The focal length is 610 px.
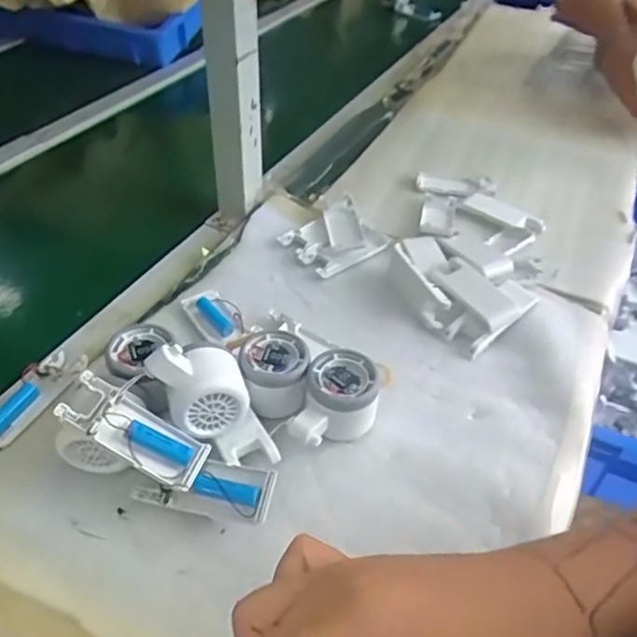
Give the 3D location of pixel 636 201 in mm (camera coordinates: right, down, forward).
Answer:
(459, -169, 874)

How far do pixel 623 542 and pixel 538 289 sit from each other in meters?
0.407

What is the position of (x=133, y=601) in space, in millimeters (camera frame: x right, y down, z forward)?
(-121, 184, 395)

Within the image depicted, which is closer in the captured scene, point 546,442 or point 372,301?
point 546,442

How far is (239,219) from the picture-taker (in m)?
0.735

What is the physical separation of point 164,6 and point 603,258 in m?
0.853

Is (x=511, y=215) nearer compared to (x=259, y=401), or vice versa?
(x=259, y=401)

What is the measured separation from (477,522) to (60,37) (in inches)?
41.82

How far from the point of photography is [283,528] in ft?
1.427

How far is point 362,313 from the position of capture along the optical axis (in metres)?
0.617

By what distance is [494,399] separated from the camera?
20.80 inches

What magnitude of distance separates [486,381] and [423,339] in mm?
73

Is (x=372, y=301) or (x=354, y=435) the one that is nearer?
(x=354, y=435)

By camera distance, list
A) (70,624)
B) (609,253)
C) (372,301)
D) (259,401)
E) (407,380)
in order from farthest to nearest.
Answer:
(609,253)
(372,301)
(407,380)
(259,401)
(70,624)

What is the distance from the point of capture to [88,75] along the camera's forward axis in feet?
3.689

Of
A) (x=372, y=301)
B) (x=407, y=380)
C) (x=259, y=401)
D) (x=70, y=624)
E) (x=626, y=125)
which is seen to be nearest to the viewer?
(x=70, y=624)

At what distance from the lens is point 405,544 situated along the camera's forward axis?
43.8 cm

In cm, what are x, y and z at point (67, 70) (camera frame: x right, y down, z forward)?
(-46.2, -45.7, 111.5)

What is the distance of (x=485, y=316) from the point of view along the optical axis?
22.81 inches

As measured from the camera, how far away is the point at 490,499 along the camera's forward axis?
1.509 feet

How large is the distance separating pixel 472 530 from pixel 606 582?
20.9cm

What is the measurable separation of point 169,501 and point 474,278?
35.9 cm

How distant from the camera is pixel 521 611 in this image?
0.223 m
